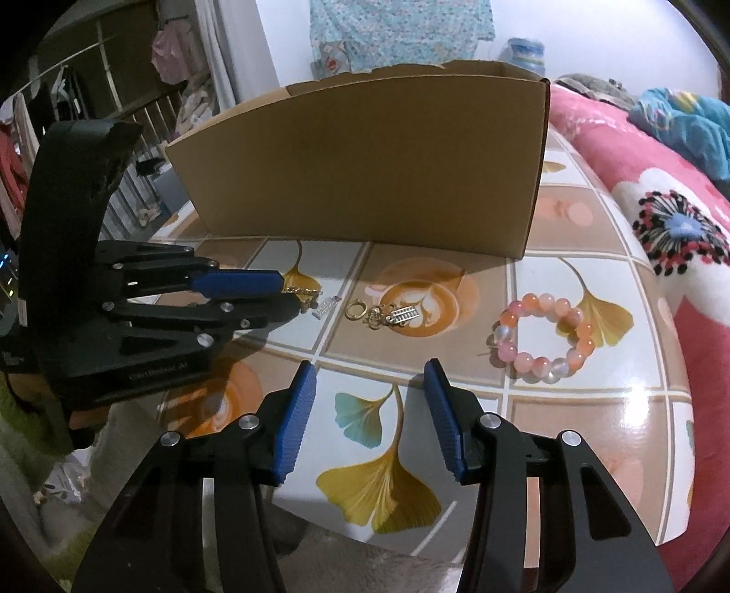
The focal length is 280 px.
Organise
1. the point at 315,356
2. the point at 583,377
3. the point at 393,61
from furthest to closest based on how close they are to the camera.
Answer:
the point at 393,61 → the point at 315,356 → the point at 583,377

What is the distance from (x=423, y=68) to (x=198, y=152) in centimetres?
25.9

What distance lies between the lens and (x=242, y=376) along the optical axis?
0.145 metres

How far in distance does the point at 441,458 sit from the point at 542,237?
0.520ft

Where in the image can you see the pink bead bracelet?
(541, 335)

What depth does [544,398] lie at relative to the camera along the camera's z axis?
10.5cm

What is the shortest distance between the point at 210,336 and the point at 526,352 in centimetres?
14.6

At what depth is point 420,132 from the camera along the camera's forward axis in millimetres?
120

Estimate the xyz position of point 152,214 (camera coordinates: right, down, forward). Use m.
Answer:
(-1.867, -0.717, 1.732)

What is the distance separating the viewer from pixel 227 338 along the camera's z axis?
0.116m

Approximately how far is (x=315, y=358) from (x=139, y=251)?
0.137 m

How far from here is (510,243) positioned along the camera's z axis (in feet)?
0.512

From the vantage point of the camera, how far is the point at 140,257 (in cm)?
12.9

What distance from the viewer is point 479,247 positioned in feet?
0.553

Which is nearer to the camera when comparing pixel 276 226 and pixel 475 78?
pixel 475 78

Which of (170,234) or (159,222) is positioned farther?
(159,222)

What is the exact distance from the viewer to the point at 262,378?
5.57 inches

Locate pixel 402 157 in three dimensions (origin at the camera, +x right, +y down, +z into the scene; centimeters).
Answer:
(1.5, -7.6, 13.6)
